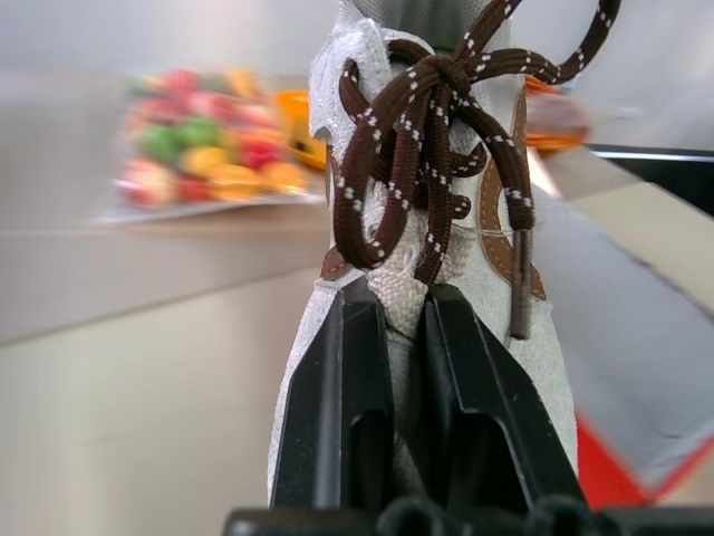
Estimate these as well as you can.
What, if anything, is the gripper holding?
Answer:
The gripper is holding a light-coloured shoe by its tongue.
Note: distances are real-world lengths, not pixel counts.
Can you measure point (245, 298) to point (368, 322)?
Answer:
218 mm
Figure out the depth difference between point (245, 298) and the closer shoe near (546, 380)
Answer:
165 mm
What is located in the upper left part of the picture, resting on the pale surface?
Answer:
A clear bag of colourful, fruit-like items
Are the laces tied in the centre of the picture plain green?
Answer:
No, the laces are dark brown with white flecks.
